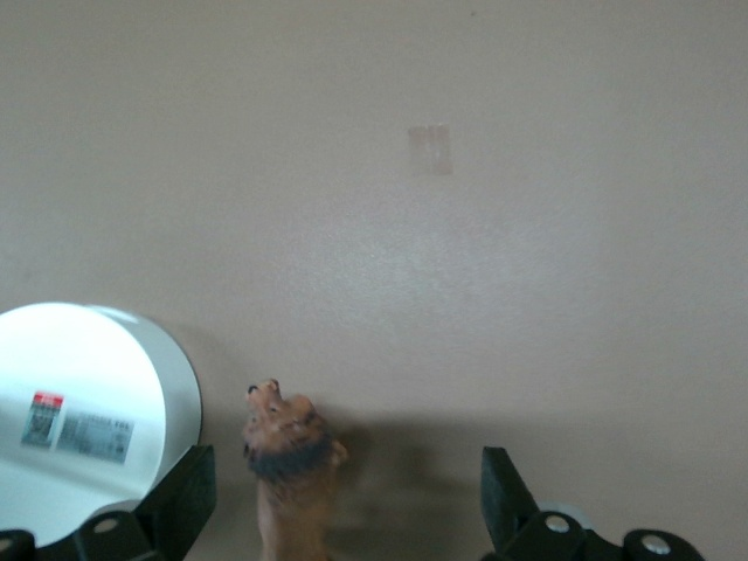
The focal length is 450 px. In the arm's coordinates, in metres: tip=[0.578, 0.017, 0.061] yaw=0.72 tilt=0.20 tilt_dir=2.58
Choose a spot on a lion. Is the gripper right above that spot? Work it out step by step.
Lion: at (288, 469)
Where the gripper would land: (365, 420)
Offset right in the picture ~ -0.024 m
Offset up in the picture ~ -0.007 m
Picture right, in the arm's axes = (cos(yaw), sin(yaw)) = (cos(0.72), sin(0.72)) = (0.752, 0.659)
Picture up, in the arm's axes = (-sin(yaw), cos(yaw)) = (-0.659, 0.752)
Move = offset right * picture right + offset up * picture up = -0.024 * (0.752, 0.659) + (-0.007) * (-0.659, 0.752) = (-0.013, -0.021) m
Target = tip + move = (0.578, 0.017) + (-0.013, -0.021) = (0.565, -0.004) m
Length of the move = sqrt((-0.013)**2 + (-0.021)**2) = 0.025 m
Lined up (within 0.02 m)? 0.025 >= 0.02, so no
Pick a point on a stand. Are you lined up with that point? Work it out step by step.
Stand: at (83, 433)
Where the gripper would land: (365, 420)
Offset right in the picture ~ -0.130 m
Offset up in the picture ~ 0.000 m
Picture right, in the arm's axes = (cos(yaw), sin(yaw)) = (cos(0.72), sin(0.72)) = (0.752, 0.659)
Picture up, in the arm's axes = (-sin(yaw), cos(yaw)) = (-0.659, 0.752)
Move = offset right * picture right + offset up * picture up = -0.130 * (0.752, 0.659) + 0.000 * (-0.659, 0.752) = (-0.098, -0.086) m
Target = tip + move = (0.578, 0.017) + (-0.098, -0.086) = (0.480, -0.069) m
Length of the move = sqrt((-0.098)**2 + (-0.086)**2) = 0.130 m
Lined up (within 0.02 m)? 0.130 >= 0.02, so no
